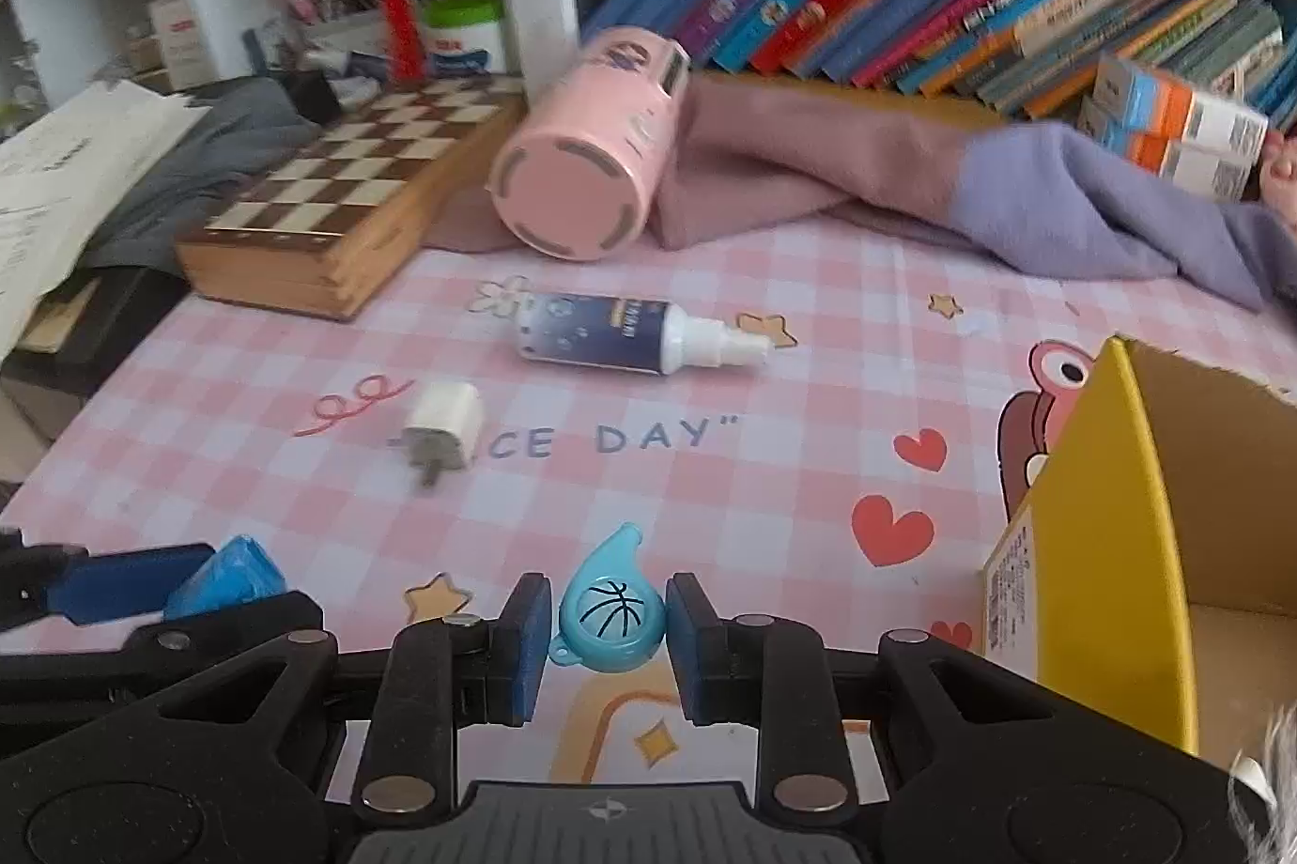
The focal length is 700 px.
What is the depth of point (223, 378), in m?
0.35
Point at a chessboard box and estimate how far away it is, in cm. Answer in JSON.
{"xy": [253, 254], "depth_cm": 36.2}
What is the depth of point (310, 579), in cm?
26.0
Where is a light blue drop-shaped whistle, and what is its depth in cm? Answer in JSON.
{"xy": [608, 609], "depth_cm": 13.3}
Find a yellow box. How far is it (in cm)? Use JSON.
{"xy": [1155, 596], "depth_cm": 10.6}
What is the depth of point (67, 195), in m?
0.47
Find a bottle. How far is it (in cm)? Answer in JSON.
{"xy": [587, 330], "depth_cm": 30.9}
